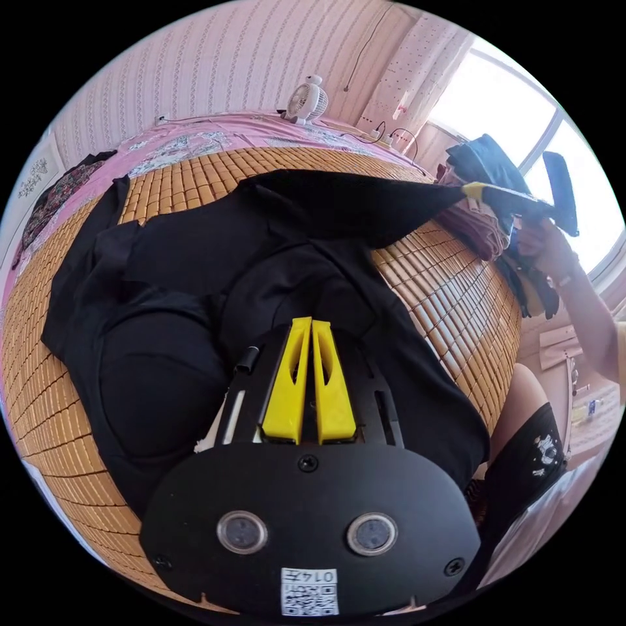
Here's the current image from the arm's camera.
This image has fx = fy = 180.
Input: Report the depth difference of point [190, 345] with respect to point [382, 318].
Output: -6.0 cm
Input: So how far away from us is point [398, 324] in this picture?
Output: 18.7 cm
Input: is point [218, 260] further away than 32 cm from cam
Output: Nope
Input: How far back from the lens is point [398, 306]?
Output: 20.1 cm
